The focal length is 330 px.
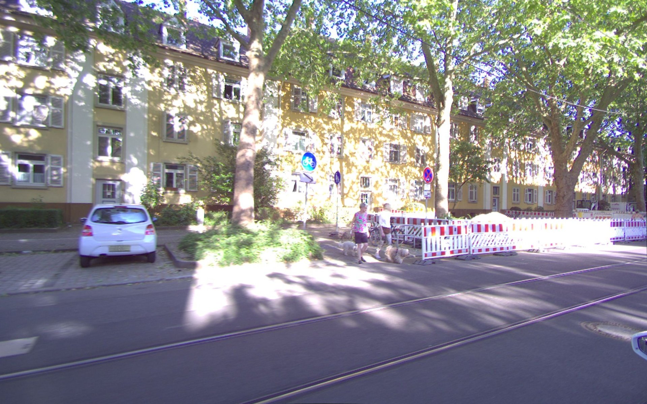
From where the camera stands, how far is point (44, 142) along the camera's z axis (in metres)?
17.0

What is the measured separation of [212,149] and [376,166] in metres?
13.1

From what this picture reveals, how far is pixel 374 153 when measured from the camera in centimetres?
2756

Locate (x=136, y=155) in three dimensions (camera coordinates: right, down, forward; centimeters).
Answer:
(-1082, -269, 1898)

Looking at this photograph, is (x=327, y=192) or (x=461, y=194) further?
(x=461, y=194)

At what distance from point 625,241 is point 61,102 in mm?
28025

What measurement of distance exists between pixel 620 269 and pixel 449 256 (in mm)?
3915

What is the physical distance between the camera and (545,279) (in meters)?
6.89

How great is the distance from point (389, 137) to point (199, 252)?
22.8 metres

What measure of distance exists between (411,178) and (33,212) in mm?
25546

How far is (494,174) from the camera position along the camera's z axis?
35.9m

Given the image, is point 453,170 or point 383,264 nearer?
point 383,264

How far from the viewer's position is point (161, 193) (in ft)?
65.1

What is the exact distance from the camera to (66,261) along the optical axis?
25.9 ft

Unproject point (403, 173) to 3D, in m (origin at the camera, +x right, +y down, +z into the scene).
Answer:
(6.80, -2.65, 29.23)

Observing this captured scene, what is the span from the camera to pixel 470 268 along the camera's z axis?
7.80 m

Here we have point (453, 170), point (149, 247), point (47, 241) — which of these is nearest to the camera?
point (149, 247)

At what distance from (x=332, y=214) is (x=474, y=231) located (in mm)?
11915

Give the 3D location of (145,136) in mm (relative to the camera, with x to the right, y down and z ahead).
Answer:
(-10535, -3790, 19369)

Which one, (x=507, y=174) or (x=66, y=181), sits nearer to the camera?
(x=66, y=181)

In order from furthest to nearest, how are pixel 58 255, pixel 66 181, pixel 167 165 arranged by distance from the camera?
pixel 167 165
pixel 66 181
pixel 58 255

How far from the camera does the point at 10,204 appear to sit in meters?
13.7

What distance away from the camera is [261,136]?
22.6m
